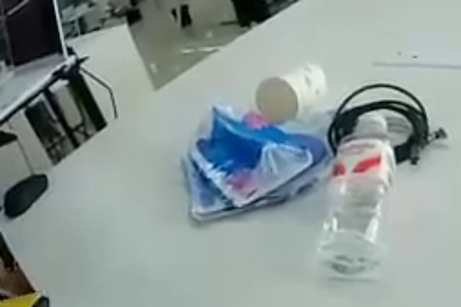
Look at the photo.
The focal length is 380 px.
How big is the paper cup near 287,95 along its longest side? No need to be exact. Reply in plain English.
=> close to 4 in
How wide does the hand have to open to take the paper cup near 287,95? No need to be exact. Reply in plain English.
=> It measures about 2 in.
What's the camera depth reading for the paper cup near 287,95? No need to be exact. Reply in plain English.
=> Looks like 19 in.
